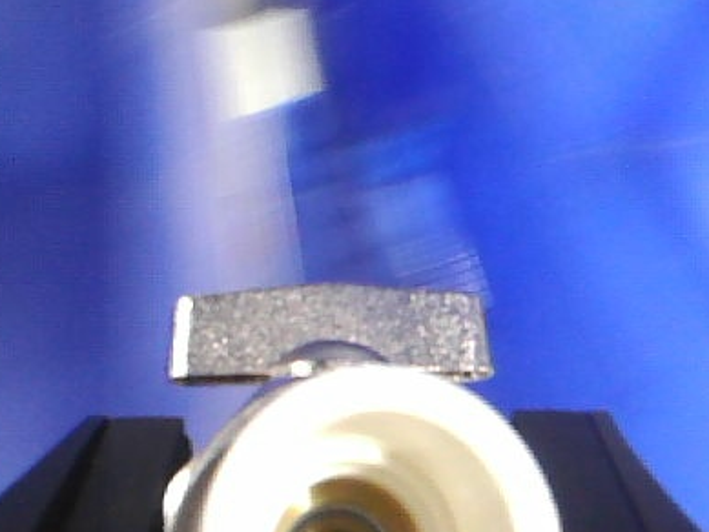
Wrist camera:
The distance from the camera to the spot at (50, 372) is 36 cm.
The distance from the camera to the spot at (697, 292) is 50 cm.
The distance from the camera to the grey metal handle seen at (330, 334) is 12 cm.
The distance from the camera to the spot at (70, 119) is 47 cm.
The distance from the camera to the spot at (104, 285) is 41 cm.
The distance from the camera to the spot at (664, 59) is 53 cm.
